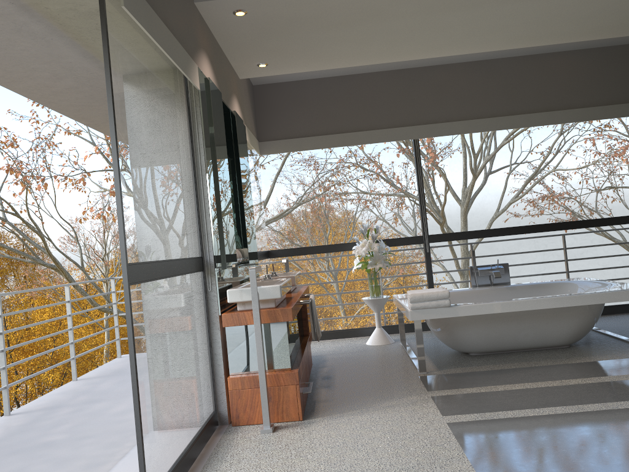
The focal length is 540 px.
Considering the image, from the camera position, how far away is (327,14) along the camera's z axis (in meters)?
4.05

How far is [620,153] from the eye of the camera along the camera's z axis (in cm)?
1650

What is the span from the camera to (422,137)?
20.3 ft

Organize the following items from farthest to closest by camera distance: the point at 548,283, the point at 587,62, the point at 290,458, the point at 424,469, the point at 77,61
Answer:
the point at 587,62
the point at 548,283
the point at 77,61
the point at 290,458
the point at 424,469

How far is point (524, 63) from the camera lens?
6166mm

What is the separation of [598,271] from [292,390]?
599 cm

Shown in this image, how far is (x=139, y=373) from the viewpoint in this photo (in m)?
5.19

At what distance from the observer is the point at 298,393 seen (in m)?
3.41

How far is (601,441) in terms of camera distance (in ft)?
8.69

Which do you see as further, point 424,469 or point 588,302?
point 588,302

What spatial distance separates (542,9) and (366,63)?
5.27 feet

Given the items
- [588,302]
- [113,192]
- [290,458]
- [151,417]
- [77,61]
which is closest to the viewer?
[290,458]

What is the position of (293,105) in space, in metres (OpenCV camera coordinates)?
(-0.24, -1.44, 6.28)

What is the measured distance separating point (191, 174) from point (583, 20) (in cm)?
373

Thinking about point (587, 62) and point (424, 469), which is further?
point (587, 62)

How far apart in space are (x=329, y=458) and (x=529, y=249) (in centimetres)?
576

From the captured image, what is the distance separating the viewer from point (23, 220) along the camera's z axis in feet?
42.2

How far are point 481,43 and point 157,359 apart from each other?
3996mm

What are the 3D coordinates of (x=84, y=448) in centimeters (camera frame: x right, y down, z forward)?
(-138, 131, 327)

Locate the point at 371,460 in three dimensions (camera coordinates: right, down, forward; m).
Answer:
(0.28, 1.13, 2.69)

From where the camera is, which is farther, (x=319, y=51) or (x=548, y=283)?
(x=548, y=283)

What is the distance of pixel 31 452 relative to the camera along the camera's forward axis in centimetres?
331

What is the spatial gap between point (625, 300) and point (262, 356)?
114 inches
